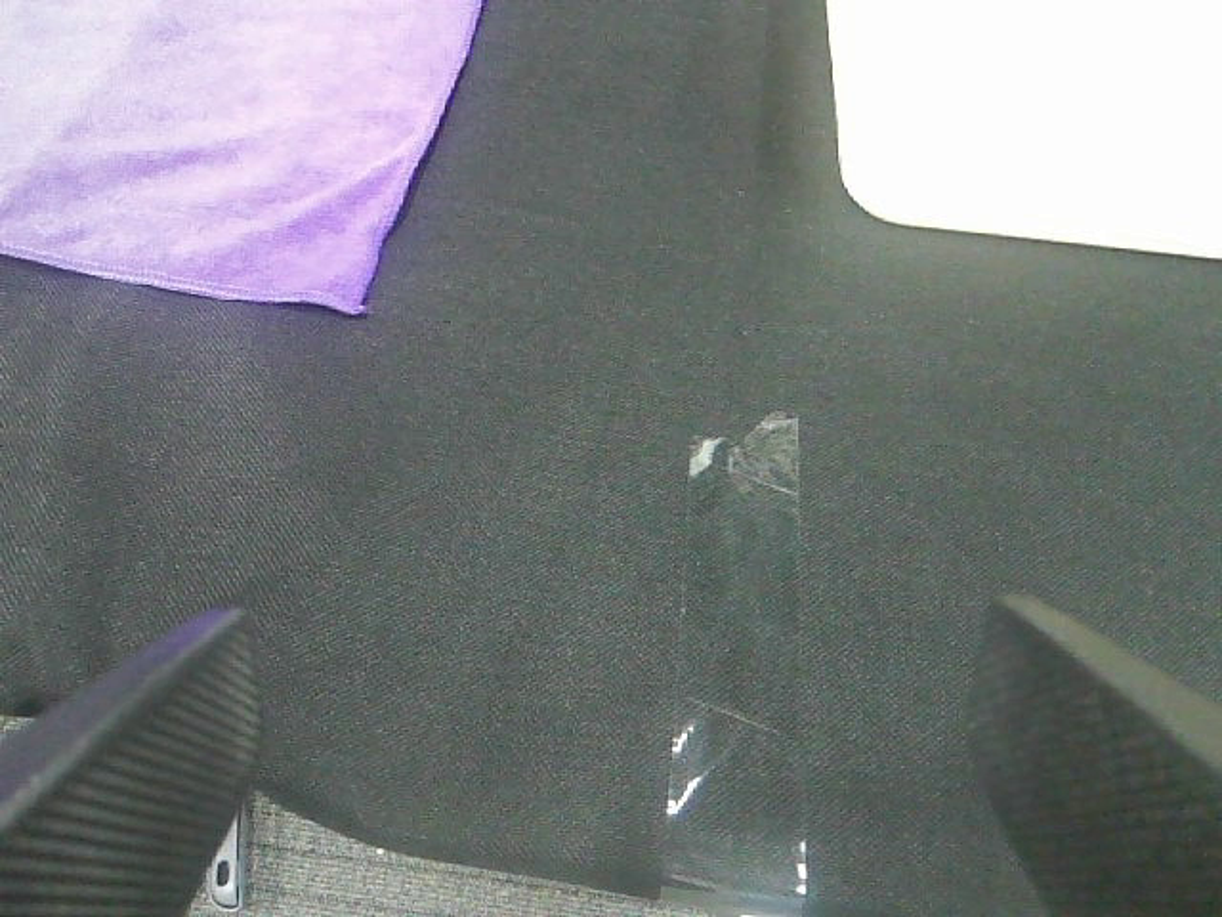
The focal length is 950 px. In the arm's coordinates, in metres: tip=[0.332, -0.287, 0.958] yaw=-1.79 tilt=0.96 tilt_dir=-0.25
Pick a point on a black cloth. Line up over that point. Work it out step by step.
Black cloth: pixel (634, 262)
Going straight down, the gripper lands at: (561, 913)
Offset right in the image ≈ 0.026 m
Offset up in the image ≈ 0.260 m
Image right, in the arm's axes = (cos(yaw), sin(yaw)) = (cos(-1.79), sin(-1.79)) = (-0.217, -0.976)
Image up, in the arm's axes = (-sin(yaw), cos(yaw)) = (0.976, -0.217)
Move = offset right × image right + offset up × image up = 0.026 × (-0.217, -0.976) + 0.260 × (0.976, -0.217) = (0.248, -0.082) m
New position = tip + move = (0.332, -0.287) + (0.248, -0.082) = (0.580, -0.369) m
Distance to move = √(0.248² + (-0.082)²) = 0.261 m
Lined up already (within 0.02 m)? 0.261 ≥ 0.02, so no
